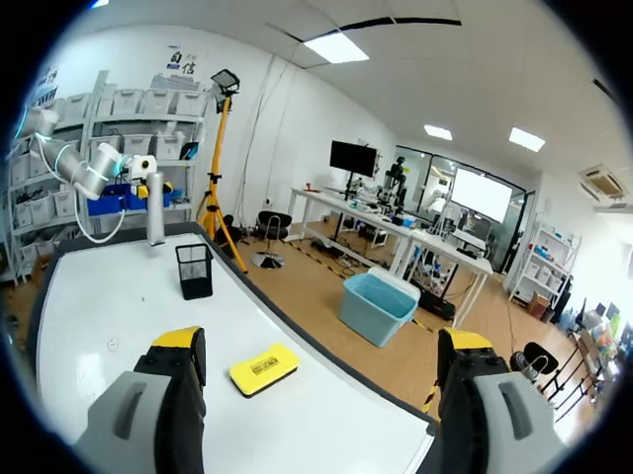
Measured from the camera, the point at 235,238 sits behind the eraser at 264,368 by 1.86 meters.
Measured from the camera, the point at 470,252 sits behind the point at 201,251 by 1.12 meters.
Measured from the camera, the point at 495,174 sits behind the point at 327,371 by 3.41 meters.
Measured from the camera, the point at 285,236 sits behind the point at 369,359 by 0.83 meters.
